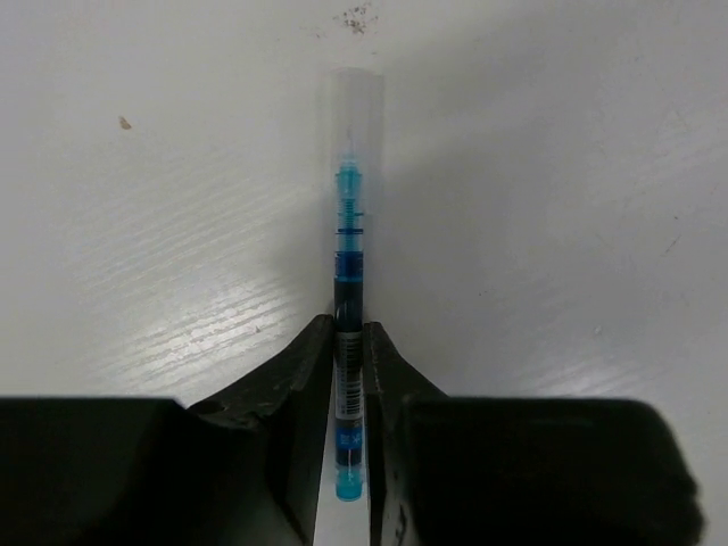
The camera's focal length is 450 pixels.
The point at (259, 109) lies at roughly 14 centimetres from the camera.
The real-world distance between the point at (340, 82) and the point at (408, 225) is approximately 5 centimetres.
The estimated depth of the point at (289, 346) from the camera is 11 centimetres.
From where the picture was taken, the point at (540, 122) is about 14 centimetres away.
